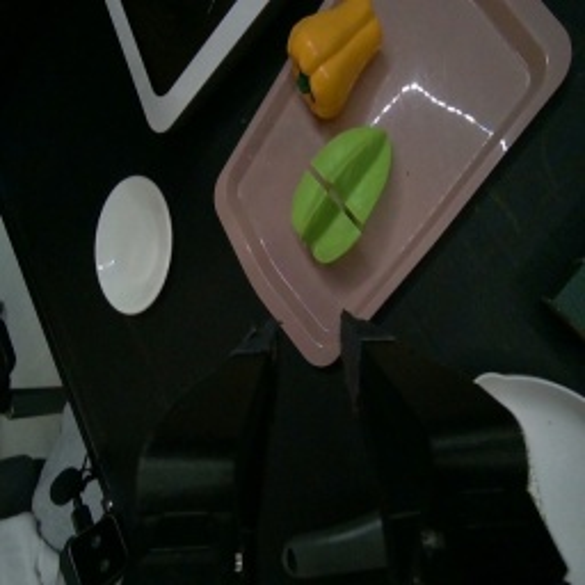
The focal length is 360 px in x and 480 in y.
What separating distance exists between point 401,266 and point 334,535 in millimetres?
139

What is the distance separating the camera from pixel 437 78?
9.27 inches

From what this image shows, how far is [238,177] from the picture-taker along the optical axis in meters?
0.30

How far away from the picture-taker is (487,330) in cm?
22.3

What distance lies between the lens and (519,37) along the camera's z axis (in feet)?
0.69

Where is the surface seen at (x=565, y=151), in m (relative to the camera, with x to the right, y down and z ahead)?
(0.160, -0.061, 0.209)

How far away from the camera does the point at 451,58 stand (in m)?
0.23

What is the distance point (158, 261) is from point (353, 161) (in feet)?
0.65

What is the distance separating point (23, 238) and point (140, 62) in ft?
0.82

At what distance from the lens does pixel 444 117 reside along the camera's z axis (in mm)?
234

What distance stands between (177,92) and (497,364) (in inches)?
11.00

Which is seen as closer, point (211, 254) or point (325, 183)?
point (325, 183)

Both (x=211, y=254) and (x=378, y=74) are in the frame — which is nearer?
(x=378, y=74)

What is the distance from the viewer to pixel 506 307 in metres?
0.22

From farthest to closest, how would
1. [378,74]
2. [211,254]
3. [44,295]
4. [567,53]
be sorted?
[44,295], [211,254], [378,74], [567,53]

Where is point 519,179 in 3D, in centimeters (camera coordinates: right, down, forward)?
(13.8, -5.1, 21.8)

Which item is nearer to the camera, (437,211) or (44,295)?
(437,211)

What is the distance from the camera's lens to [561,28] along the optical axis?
20.0cm

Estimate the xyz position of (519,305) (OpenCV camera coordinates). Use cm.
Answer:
(13.7, 0.7, 21.7)

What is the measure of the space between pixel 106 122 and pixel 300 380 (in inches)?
11.38

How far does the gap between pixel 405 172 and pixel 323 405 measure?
0.14 metres

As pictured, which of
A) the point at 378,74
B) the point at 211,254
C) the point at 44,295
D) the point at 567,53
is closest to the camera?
the point at 567,53

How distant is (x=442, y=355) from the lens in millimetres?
235
